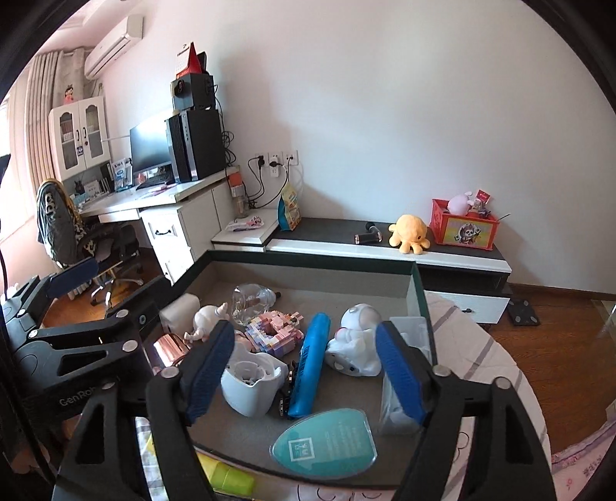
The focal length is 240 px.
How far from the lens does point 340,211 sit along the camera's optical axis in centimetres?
129.1

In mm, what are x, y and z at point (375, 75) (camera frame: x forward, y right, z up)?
(846, 350, 918)

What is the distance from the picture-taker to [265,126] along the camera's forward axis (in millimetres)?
1132

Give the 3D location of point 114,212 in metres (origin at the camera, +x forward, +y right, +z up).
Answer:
(1.030, -1.092, 0.300)

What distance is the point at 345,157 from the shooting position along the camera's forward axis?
1123 millimetres

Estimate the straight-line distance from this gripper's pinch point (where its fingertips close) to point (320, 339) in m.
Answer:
0.08

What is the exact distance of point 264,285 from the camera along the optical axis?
1.067 feet

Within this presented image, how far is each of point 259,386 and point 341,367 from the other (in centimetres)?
8.3

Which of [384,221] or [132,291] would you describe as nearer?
[384,221]

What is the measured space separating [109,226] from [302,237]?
1.29m

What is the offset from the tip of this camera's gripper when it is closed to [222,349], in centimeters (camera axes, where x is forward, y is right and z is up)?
(-3.5, -3.6, 0.0)

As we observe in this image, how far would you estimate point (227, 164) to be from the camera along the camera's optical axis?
128.7 centimetres

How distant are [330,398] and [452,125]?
1275mm

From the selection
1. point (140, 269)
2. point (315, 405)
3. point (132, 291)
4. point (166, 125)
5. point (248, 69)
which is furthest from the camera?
point (140, 269)

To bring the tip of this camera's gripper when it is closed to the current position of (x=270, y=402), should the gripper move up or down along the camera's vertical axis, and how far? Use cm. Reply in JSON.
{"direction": "down", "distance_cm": 7.1}

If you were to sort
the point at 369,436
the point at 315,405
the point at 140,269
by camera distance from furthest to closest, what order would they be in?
the point at 140,269, the point at 315,405, the point at 369,436

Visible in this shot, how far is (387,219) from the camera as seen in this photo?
4.053 ft

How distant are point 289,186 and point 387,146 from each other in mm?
556

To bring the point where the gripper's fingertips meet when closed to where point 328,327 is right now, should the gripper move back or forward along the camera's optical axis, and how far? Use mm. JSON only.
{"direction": "forward", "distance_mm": 90}

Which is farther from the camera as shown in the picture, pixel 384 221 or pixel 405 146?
pixel 384 221

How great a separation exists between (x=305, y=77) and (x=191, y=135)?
64.0 centimetres

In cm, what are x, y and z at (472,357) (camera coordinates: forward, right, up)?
(19.5, 18.3, -10.1)

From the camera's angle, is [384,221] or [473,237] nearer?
[473,237]

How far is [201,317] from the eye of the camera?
23.1cm

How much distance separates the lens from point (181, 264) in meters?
1.09

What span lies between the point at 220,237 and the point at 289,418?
109.7cm

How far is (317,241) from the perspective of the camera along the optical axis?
110.1 centimetres
